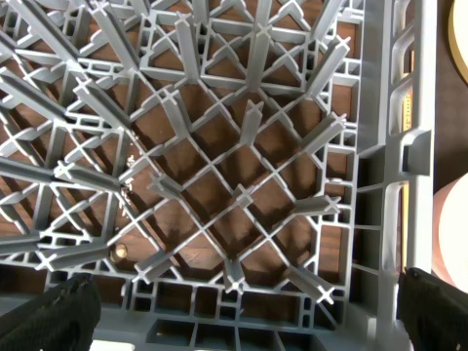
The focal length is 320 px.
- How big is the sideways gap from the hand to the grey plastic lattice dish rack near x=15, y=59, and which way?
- About 7.9 in left.
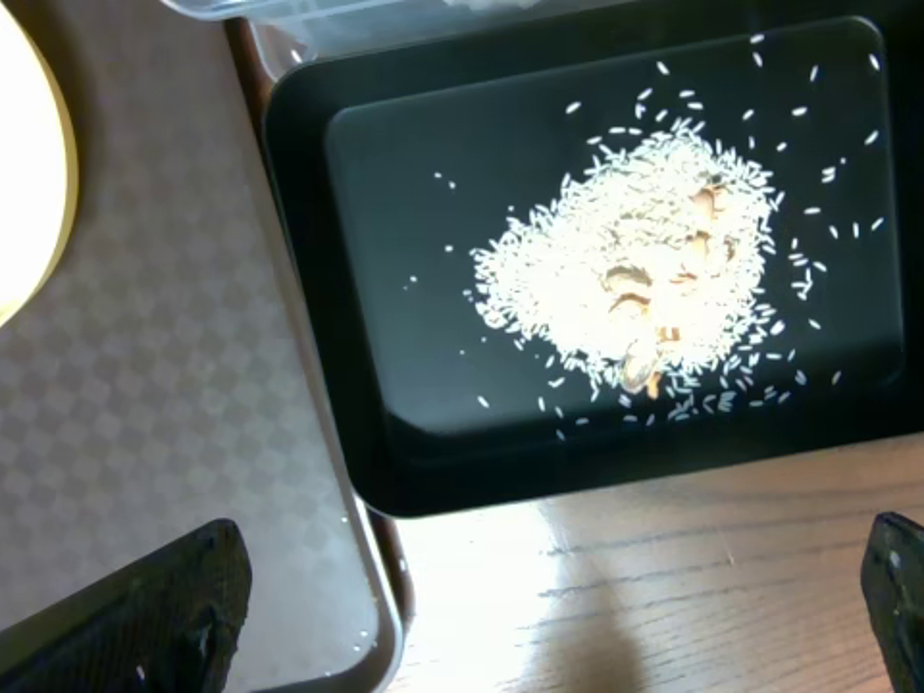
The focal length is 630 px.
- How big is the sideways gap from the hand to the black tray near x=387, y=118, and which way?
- About 2.7 in left.
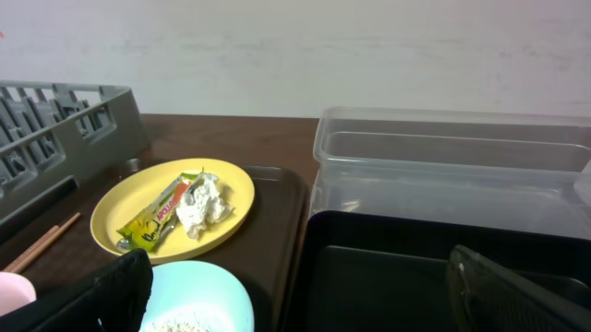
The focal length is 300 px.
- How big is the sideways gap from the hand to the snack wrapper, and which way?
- About 6.5 in left.
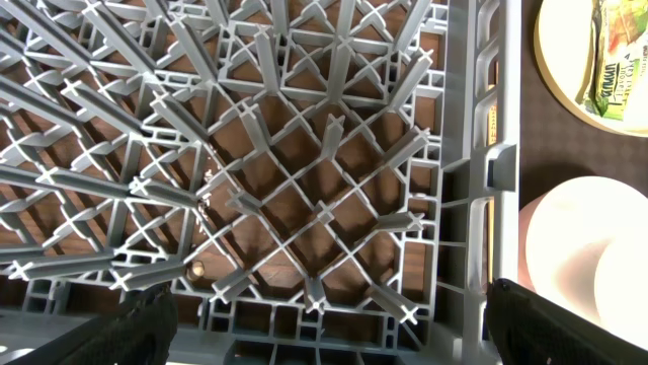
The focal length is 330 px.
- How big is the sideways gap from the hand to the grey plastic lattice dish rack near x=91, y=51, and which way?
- About 7.8 in left.
